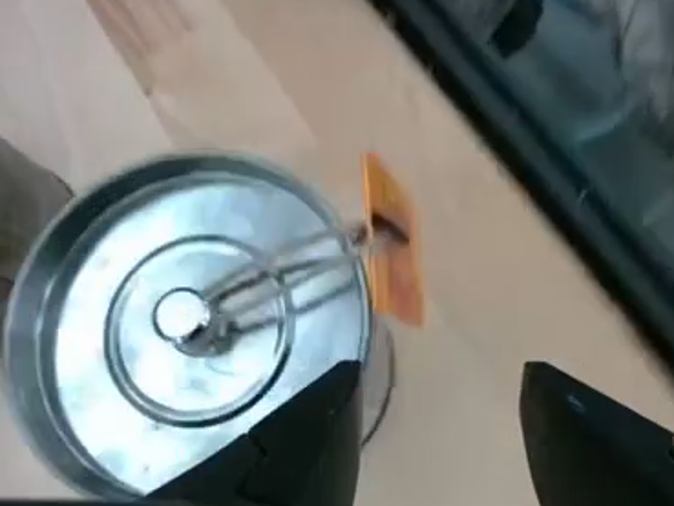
(1) I want to know how far the surface at (125,273) is from the surface at (307,463). (Unit: mm) Number only.
Solution: 85
(2) Is the distance from the camera to the surface at (125,273) smaller than the distance from the camera to the surface at (497,426)? Answer yes or no.
Solution: Yes
(3) The surface at (457,210) vs the surface at (340,238): is the first one nearer the camera? Answer yes or no.
Solution: No
(4) Estimate depth: the surface at (307,463). (Unit: mm) Number only.
Solution: 66
